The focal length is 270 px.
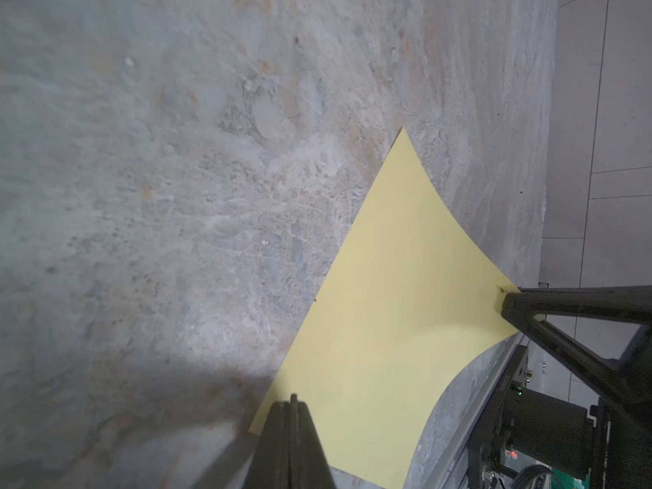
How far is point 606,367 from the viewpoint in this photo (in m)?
0.17

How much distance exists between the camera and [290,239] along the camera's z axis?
3.69 inches

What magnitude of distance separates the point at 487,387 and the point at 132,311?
34.9 cm

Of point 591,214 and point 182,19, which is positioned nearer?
point 182,19

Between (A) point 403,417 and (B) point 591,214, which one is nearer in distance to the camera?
(A) point 403,417

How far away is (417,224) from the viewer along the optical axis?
0.15 metres

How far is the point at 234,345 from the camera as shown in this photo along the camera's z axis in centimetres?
7.9

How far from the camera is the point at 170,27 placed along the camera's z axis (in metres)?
0.06

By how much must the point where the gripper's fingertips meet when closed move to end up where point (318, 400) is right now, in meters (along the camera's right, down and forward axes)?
(0.008, 0.006, 0.017)

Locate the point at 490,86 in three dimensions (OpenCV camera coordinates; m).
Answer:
(0.129, -0.118, 0.241)

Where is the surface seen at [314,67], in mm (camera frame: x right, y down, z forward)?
(-5, -57, 96)

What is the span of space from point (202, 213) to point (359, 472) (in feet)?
0.47

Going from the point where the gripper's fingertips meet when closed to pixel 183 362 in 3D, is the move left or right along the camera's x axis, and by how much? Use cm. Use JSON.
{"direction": "left", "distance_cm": 2.6}

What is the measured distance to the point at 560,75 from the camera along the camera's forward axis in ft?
1.61

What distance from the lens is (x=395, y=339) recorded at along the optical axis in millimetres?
146

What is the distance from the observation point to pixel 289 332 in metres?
0.10

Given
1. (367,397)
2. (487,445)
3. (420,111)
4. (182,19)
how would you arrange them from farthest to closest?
(487,445)
(420,111)
(367,397)
(182,19)

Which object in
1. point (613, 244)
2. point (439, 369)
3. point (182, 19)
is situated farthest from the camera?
point (613, 244)

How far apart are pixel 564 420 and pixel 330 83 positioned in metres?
0.37

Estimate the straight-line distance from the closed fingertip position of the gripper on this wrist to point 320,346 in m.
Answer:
0.02

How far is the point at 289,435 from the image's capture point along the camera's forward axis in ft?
0.24

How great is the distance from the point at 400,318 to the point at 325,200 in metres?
0.08

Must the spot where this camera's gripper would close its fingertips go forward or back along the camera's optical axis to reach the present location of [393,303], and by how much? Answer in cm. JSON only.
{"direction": "forward", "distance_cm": 4.9}

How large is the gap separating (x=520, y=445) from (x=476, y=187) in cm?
26.7

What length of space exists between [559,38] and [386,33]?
1.726 feet

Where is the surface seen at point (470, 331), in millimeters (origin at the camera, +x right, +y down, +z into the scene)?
(105, 60, 213)

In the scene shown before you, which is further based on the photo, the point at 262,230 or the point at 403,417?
the point at 403,417
